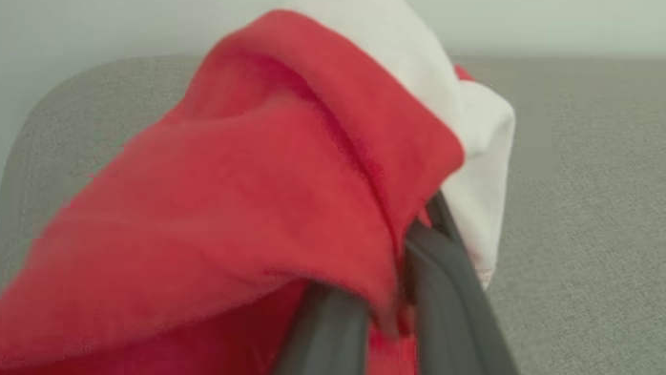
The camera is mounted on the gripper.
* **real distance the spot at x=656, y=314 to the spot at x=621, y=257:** 44mm.
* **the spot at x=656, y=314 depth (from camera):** 297mm.
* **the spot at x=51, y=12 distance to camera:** 401mm.
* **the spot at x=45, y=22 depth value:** 408mm.
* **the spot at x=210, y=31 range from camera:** 423mm.
